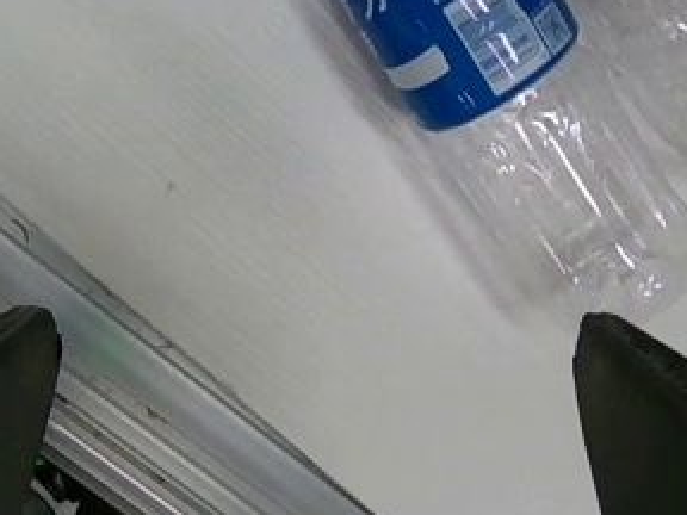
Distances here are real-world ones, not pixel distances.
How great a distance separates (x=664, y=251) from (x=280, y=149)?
0.480ft

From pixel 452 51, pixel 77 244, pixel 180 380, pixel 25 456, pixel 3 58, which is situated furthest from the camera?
pixel 180 380

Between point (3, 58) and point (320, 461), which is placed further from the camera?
point (320, 461)

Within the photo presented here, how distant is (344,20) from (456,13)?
0.218ft

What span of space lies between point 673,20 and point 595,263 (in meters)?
0.089

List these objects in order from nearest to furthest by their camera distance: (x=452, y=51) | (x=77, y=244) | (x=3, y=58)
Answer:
(x=452, y=51) < (x=3, y=58) < (x=77, y=244)

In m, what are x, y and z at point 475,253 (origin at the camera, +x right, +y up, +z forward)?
(0.053, 0.002, 0.375)

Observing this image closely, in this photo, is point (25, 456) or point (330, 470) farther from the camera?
point (330, 470)

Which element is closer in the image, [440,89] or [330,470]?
[440,89]

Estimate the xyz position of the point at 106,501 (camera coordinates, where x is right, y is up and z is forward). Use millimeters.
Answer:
(-98, -100, 388)

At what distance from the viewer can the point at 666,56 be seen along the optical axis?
0.325 m

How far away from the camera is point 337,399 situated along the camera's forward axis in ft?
1.259

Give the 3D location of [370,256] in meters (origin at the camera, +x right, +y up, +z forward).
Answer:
(0.011, 0.001, 0.372)

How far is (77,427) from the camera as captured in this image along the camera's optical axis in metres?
0.381

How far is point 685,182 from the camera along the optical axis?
0.376 meters

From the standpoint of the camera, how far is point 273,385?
0.379 metres

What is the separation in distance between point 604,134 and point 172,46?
6.29 inches

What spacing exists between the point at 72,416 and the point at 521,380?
0.186 m

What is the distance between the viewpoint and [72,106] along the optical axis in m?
0.345

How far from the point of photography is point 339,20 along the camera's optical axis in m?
0.346

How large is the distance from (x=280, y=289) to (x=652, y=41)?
16.6 centimetres

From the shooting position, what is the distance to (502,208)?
0.340 metres

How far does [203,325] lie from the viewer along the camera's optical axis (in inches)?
14.58
